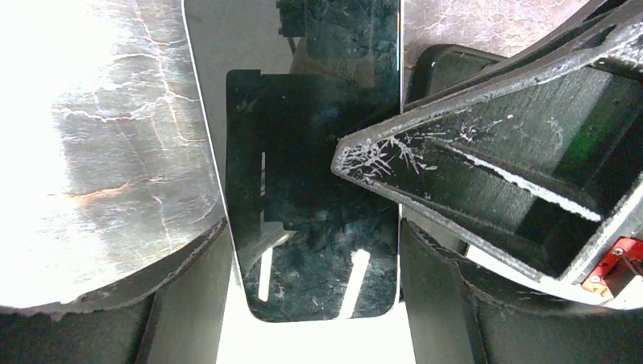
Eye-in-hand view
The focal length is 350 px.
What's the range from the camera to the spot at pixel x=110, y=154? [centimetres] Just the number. 12.0
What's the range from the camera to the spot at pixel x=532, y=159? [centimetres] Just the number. 10.3
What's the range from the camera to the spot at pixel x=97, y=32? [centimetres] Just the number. 10.8
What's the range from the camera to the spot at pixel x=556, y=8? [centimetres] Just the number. 21.4
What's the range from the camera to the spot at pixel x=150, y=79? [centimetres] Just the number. 11.9
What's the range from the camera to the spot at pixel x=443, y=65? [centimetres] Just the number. 17.1
